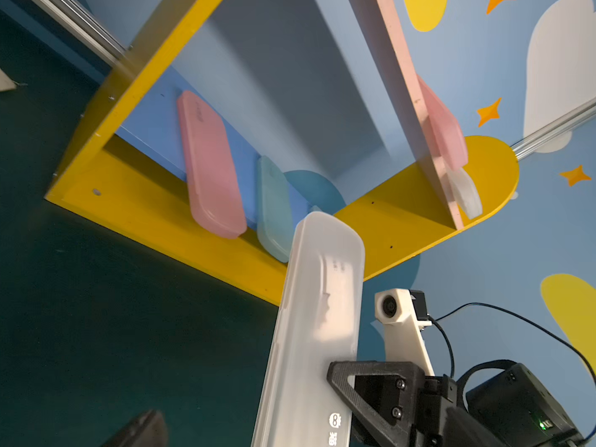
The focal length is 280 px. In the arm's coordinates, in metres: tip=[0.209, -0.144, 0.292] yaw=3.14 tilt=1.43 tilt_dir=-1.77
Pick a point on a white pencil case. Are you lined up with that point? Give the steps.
White pencil case: pixel (312, 328)
Spot straight below the gripper: below the picture
Error right in the picture ≈ 0.077 m
Error up in the picture ≈ 0.096 m
Picture right, in the arm's axes = (cos(yaw), sin(yaw)) = (cos(3.14), sin(3.14)) = (-1.000, 0.002)
Picture up, in the arm's axes = (-sin(yaw), cos(yaw)) = (-0.002, -1.000)
Move = error right * picture right + error up * picture up = 0.077 * (-1.000, 0.002) + 0.096 * (-0.002, -1.000) = (-0.077, -0.096) m
New position = tip + move = (0.209, -0.144) + (-0.077, -0.096) = (0.132, -0.240) m
Length of the move = sqrt((-0.077)^2 + (-0.096)^2) = 0.123 m
Lined up (within 0.02 m)? 0.123 >= 0.02, so no
